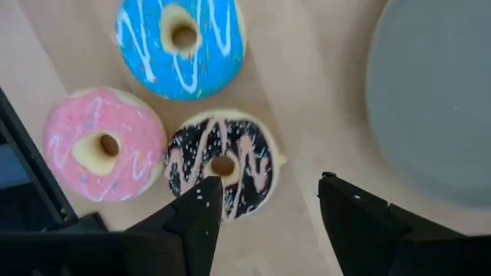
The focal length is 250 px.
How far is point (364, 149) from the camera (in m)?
0.20
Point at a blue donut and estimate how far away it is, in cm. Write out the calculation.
Pixel: (182, 77)
Opposite edges: (121, 50), (244, 50)
Apparent span = 244 - 121 = 123 px
Physical span ~ 7.8 cm
Depth = focal length * physical span / apparent span = 250 * 7.8 / 123 = 15.9 cm
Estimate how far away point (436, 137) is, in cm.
18.9
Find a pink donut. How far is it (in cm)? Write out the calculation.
Pixel: (101, 112)
Opposite edges: (43, 144), (166, 144)
Apparent span = 166 - 43 = 123 px
Physical span ~ 8.1 cm
Depth = focal length * physical span / apparent span = 250 * 8.1 / 123 = 16.5 cm
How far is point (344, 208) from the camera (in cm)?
8.2
